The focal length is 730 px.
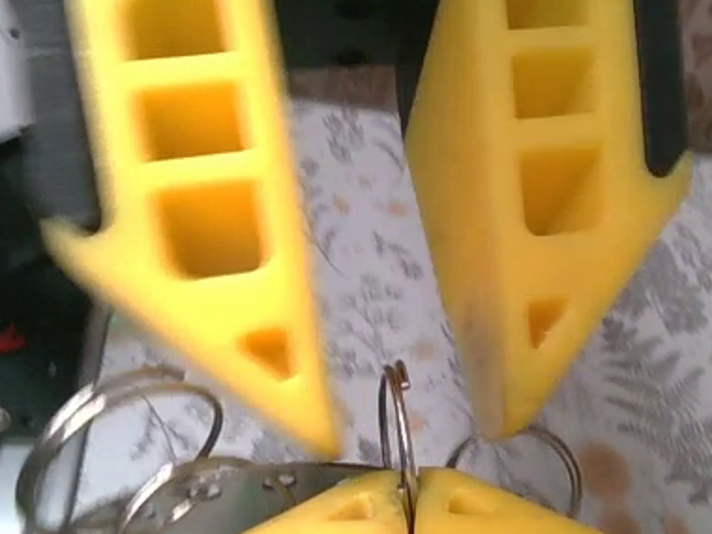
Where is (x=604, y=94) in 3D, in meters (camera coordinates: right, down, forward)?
(0.030, -0.021, 0.085)

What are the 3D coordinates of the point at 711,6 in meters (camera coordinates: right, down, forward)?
(0.357, -0.262, 0.700)

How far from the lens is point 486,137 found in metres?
0.084

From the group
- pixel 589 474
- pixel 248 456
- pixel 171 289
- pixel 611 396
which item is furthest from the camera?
pixel 611 396

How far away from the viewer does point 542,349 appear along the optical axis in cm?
8.5

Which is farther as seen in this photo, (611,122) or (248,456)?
(248,456)

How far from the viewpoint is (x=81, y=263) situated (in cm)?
7.9

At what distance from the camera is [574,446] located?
0.488 m

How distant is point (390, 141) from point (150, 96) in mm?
591

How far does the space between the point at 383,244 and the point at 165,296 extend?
19.54 inches

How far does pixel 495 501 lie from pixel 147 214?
1.92 inches

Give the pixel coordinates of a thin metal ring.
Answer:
[394,371]

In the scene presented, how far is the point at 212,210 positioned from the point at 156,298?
12 millimetres

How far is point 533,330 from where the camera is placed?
0.087 metres

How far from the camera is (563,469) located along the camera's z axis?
476 millimetres

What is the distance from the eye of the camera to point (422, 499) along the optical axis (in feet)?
0.267

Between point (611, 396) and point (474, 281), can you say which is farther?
point (611, 396)

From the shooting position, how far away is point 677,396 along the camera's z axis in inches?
20.96
